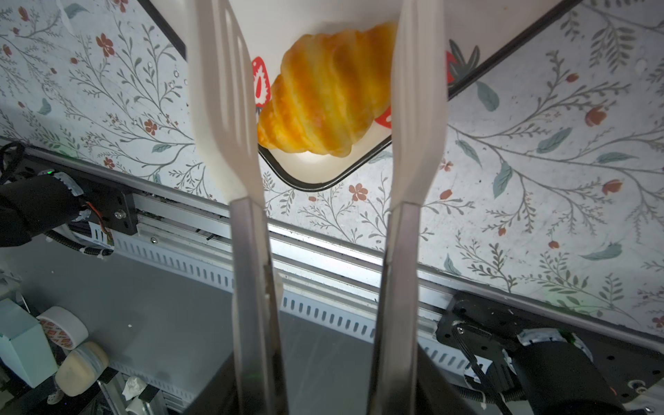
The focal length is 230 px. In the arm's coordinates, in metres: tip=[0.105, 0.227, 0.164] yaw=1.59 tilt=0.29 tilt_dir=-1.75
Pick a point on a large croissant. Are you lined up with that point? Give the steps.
Large croissant: pixel (330, 88)
Spot straight below the gripper: (370, 193)
Error right in the image ≈ -0.024 m
Error up in the image ≈ 0.086 m
Image right, in the arm's axes = (cos(yaw), sin(yaw)) = (cos(1.59), sin(1.59)) = (-0.019, 1.000)
Image up, in the arm's axes = (-sin(yaw), cos(yaw)) = (-1.000, -0.019)
Move = error right × image right + error up × image up = -0.024 × (-0.019, 1.000) + 0.086 × (-1.000, -0.019) = (-0.086, -0.026) m
Goal = tip + move = (0.105, 0.227) + (-0.086, -0.026) = (0.019, 0.201) m
Length of the move = √((-0.086)² + (-0.026)²) = 0.090 m
Lined up (within 0.02 m)? 0.090 ≥ 0.02, so no
